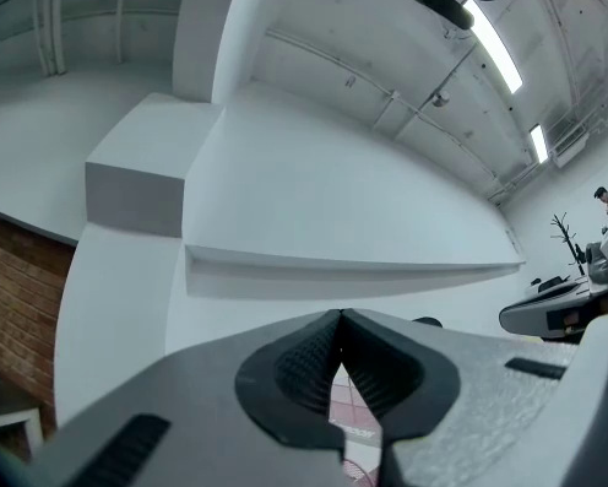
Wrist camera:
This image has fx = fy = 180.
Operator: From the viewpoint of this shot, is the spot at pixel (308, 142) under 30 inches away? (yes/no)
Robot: No
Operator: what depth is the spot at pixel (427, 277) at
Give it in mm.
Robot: 1247 millimeters
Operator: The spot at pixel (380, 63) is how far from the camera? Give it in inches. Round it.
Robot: 51 inches
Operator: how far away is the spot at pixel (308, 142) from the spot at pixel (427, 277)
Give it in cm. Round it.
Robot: 137 centimeters
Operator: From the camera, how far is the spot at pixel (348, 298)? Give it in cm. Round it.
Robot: 97 centimeters
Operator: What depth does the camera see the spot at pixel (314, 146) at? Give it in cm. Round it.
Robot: 121 centimeters
